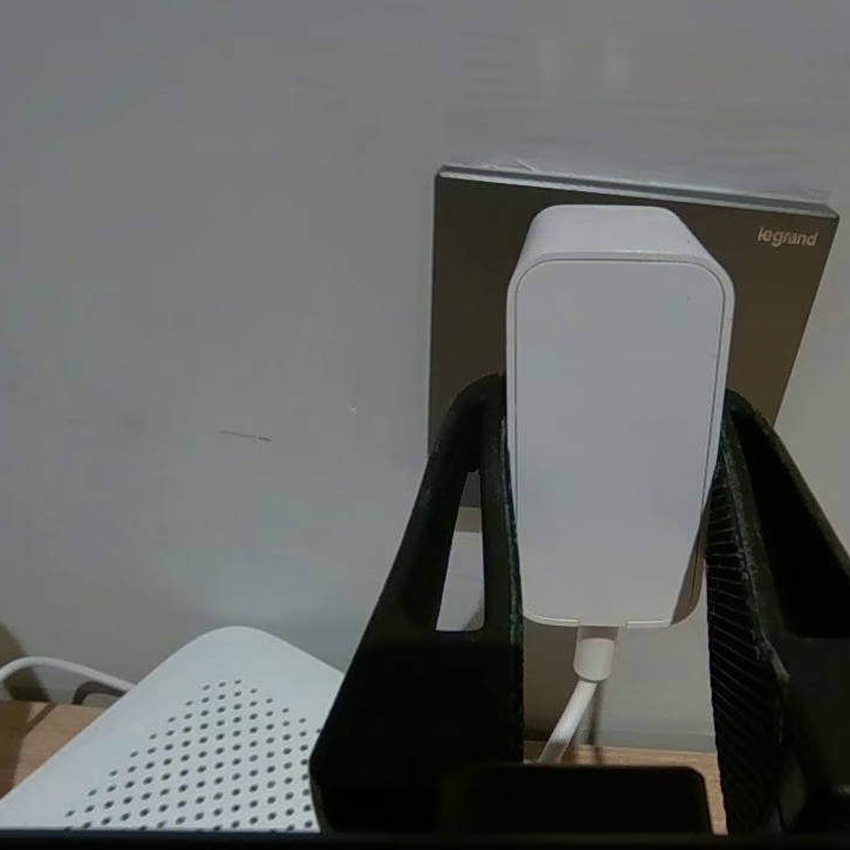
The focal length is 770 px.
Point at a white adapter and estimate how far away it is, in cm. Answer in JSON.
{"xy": [619, 414], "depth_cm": 10.5}
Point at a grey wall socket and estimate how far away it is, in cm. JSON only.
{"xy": [796, 308], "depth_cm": 18.0}
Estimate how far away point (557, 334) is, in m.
0.100
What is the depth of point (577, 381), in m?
0.103
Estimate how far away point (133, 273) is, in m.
0.181
